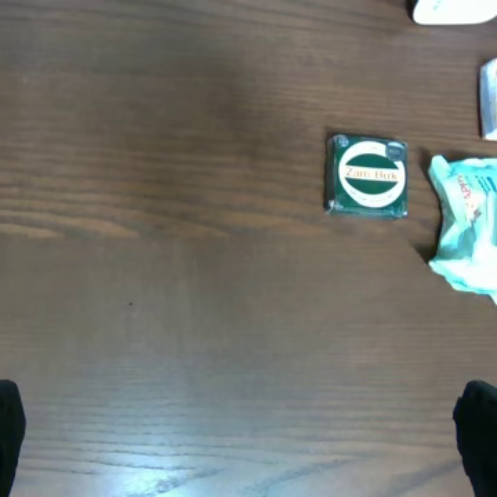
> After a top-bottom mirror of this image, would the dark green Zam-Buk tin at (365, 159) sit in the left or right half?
right
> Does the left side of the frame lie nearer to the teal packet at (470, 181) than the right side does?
no
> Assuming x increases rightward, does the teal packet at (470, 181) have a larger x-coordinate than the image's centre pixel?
yes
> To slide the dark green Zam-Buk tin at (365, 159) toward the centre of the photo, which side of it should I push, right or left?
right
